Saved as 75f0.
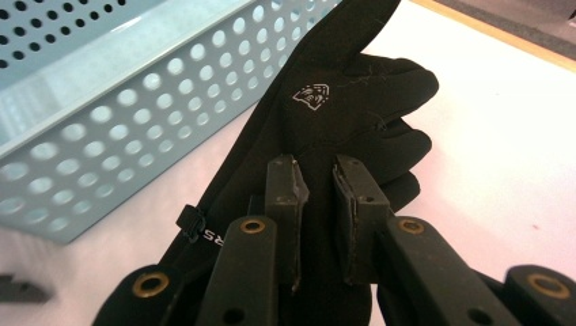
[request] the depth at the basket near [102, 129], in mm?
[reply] 150
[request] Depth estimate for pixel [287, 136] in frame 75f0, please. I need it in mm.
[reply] 108
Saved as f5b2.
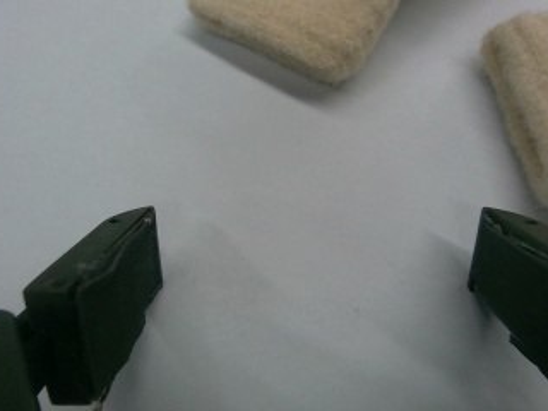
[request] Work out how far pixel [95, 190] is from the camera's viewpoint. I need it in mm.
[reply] 113
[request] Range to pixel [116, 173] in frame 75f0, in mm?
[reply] 174
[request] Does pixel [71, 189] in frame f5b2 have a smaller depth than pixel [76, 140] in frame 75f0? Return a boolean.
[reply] true
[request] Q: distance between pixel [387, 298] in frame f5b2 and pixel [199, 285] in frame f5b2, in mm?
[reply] 50
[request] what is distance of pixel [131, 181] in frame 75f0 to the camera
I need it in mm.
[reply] 187
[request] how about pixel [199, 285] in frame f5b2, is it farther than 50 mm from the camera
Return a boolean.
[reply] true
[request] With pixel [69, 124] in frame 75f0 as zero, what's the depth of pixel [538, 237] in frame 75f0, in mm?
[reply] 22
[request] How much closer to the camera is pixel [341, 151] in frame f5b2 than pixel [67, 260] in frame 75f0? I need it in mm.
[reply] 60
